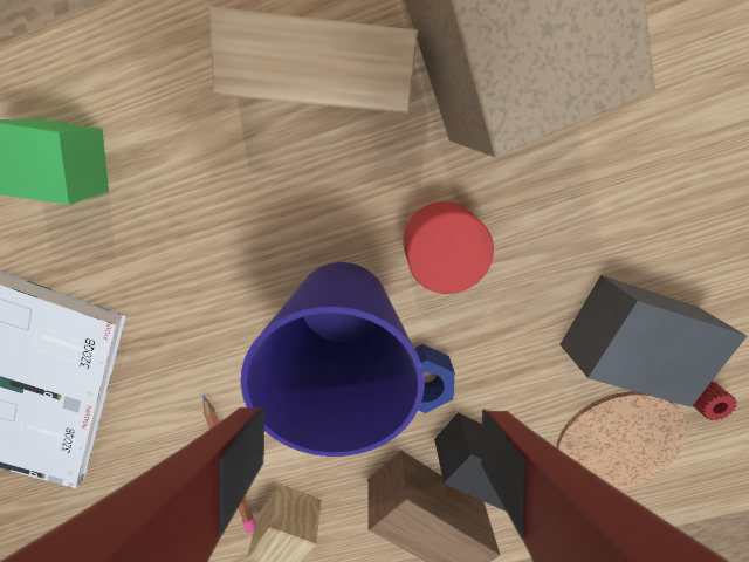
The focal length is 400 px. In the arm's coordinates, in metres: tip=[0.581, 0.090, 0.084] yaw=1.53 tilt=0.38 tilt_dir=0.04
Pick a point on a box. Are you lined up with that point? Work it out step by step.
Box: at (530, 64)
Going straight down, the gripper lands at: (368, 288)
Error right in the image ≈ 0.054 m
Error up in the image ≈ 0.108 m
Image right, in the arm's axes = (cos(yaw), sin(yaw)) = (cos(1.53), sin(1.53)) = (0.041, 0.999)
Image up, in the arm's axes = (-sin(yaw), cos(yaw)) = (-0.999, 0.041)
Move = error right × image right + error up × image up = 0.054 × (0.041, 0.999) + 0.108 × (-0.999, 0.041) = (-0.106, 0.058) m
New position = tip + move = (0.581, 0.090) + (-0.106, 0.058) = (0.475, 0.148) m
Distance to move = √((-0.106)² + 0.058²) = 0.121 m
Lined up (within 0.02 m)? 0.121 ≥ 0.02, so no
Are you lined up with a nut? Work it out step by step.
Nut: at (435, 386)
Going straight down, the gripper lands at: (368, 288)
Error right in the image ≈ 0.049 m
Error up in the image ≈ -0.088 m
Image right, in the arm's axes = (cos(yaw), sin(yaw)) = (cos(1.53), sin(1.53)) = (0.041, 0.999)
Image up, in the arm's axes = (-sin(yaw), cos(yaw)) = (-0.999, 0.041)
Move = error right × image right + error up × image up = 0.049 × (0.041, 0.999) + (-0.088) × (-0.999, 0.041) = (0.090, 0.045) m
New position = tip + move = (0.581, 0.090) + (0.090, 0.045) = (0.671, 0.135) m
Distance to move = √(0.090² + 0.045²) = 0.101 m
Lined up (within 0.02 m)? 0.101 ≥ 0.02, so no
